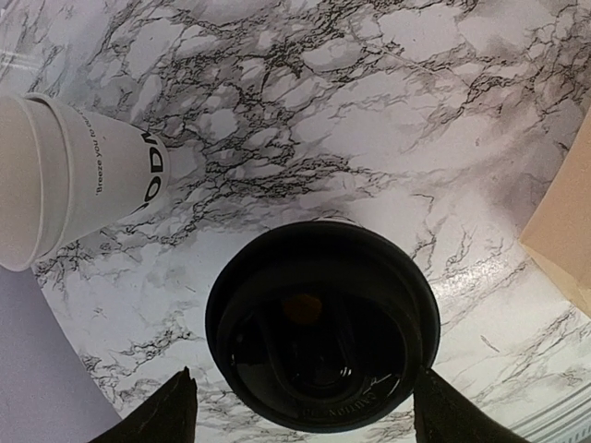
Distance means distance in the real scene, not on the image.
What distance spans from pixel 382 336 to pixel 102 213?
0.151 metres

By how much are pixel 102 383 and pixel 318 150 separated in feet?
1.150

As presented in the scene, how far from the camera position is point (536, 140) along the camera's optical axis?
0.177 metres

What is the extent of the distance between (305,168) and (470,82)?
132mm

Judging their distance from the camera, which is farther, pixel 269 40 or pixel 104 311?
pixel 104 311

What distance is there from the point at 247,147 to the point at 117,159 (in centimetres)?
8.9

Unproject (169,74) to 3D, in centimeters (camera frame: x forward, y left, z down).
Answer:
(20.4, 10.1, -11.7)

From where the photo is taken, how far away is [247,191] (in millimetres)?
214

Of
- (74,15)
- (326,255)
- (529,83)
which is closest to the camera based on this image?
(326,255)

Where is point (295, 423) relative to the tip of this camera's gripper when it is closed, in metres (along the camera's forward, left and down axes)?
(0.010, 0.003, 0.021)

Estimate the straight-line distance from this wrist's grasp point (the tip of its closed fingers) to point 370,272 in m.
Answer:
0.044

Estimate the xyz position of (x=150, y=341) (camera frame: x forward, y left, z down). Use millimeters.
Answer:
(256, 142, 107)

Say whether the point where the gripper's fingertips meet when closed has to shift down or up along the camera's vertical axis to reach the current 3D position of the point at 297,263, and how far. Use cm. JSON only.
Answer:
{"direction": "up", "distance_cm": 4.2}

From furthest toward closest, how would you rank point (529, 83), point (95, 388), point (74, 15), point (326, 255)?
point (95, 388) → point (74, 15) → point (529, 83) → point (326, 255)

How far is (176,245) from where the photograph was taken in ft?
0.757

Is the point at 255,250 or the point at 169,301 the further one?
the point at 169,301

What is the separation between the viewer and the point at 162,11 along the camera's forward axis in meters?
0.194

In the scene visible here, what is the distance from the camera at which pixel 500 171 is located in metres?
0.186

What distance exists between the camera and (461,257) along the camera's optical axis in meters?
0.202

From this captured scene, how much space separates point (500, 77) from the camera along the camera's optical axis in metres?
0.172

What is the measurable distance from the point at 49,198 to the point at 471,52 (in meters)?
0.259

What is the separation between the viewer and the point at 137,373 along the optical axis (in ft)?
0.884

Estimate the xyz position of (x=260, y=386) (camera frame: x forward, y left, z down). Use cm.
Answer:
(10.0, 1.4, 5.6)

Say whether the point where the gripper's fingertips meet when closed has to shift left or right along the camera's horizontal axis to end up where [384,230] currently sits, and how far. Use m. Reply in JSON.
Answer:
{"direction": "right", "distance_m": 0.055}

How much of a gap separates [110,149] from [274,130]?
0.350ft

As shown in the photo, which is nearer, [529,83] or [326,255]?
[326,255]

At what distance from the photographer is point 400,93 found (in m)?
0.187
